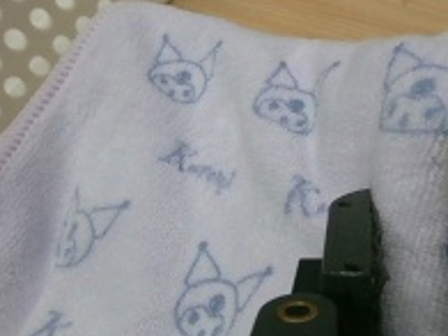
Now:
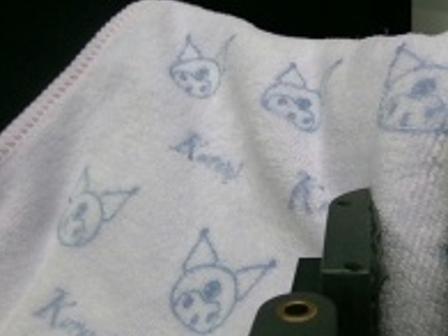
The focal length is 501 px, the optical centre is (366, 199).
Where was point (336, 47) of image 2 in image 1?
moved
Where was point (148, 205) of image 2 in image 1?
moved
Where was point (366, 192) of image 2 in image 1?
moved
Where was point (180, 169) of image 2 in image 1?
moved
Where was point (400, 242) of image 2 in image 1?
moved
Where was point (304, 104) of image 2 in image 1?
moved
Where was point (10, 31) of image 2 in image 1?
out of view
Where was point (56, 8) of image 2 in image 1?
out of view
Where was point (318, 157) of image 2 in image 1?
moved
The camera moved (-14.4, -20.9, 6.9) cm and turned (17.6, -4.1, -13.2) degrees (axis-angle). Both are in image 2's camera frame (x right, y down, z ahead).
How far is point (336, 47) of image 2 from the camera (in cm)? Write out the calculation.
In image 1: it moved, so can't triangulate
Estimated depth ≈ 13.3 cm
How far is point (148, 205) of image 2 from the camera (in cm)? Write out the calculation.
In image 1: it moved, so can't triangulate
Estimated depth ≈ 12.6 cm
